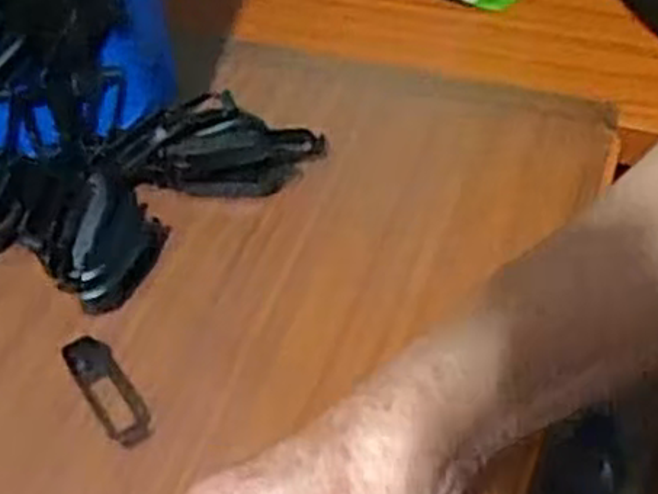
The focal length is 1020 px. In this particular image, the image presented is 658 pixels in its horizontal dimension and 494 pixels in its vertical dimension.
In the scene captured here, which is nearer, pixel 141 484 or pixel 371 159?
pixel 141 484

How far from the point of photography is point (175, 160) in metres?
0.51

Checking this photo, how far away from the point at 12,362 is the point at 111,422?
6.2cm

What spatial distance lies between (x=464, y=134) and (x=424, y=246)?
0.247ft

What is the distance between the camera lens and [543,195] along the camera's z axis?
528 millimetres

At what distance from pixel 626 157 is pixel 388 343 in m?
0.17

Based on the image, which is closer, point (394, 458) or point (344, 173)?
point (394, 458)

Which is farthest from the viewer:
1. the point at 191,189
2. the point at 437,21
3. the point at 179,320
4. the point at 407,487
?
the point at 437,21

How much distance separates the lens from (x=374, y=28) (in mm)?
624

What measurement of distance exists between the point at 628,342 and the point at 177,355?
0.20m

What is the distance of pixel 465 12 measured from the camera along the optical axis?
2.073 feet

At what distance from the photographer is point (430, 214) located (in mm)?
520

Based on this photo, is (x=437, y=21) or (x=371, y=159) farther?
(x=437, y=21)

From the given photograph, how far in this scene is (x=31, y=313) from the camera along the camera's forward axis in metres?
0.48

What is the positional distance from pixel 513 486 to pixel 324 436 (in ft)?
0.32

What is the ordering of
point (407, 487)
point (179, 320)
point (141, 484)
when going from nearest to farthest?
1. point (407, 487)
2. point (141, 484)
3. point (179, 320)

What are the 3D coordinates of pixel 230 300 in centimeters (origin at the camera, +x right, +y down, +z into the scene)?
(-4.7, 2.5, 48.3)

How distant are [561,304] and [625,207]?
0.04m

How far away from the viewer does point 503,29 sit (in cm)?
61.6

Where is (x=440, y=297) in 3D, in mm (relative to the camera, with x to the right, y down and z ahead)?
(53, 24, 494)

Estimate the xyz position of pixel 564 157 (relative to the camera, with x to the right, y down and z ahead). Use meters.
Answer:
(0.122, -0.046, 0.539)

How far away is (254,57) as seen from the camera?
0.58 meters

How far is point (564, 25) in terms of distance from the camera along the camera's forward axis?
2.026 feet
